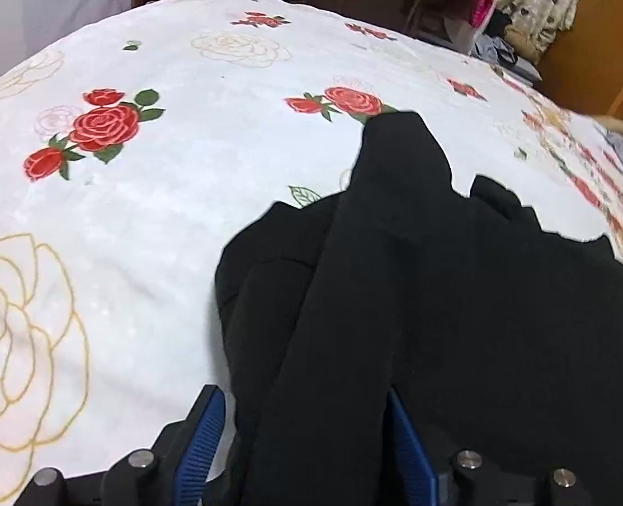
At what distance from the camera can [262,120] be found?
0.381 meters

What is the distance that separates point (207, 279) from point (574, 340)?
0.244 metres

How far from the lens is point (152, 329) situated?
20.2 cm

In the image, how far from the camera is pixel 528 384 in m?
0.133

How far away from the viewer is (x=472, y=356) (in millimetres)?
135

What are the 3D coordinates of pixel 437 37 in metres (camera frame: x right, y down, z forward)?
(0.578, -1.025, 1.296)

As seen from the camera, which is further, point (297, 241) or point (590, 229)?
point (590, 229)

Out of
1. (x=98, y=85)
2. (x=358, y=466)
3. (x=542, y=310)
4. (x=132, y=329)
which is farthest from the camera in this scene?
(x=98, y=85)

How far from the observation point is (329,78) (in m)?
0.511

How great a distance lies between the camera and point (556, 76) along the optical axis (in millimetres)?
1301

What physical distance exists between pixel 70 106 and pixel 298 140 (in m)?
0.286

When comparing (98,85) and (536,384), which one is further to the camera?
(98,85)

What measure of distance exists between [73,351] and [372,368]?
0.625 ft

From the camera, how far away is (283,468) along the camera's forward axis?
0.087 metres

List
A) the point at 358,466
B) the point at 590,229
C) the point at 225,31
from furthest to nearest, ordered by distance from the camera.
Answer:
the point at 225,31 > the point at 590,229 > the point at 358,466

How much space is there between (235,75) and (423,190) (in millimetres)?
399

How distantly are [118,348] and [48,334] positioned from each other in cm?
5.7

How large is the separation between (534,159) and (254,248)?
2.011 feet

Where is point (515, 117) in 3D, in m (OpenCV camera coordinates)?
(0.486, -0.343, 0.679)

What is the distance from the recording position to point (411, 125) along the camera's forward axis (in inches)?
8.28

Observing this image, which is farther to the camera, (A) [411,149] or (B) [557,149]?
(B) [557,149]

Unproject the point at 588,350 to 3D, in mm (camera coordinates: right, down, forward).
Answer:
(170, 52, 153)

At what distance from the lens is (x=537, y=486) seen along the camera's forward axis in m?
0.057
